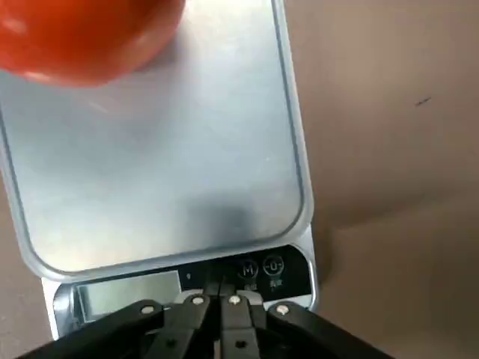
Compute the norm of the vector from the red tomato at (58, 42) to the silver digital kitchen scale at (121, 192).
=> around 71mm
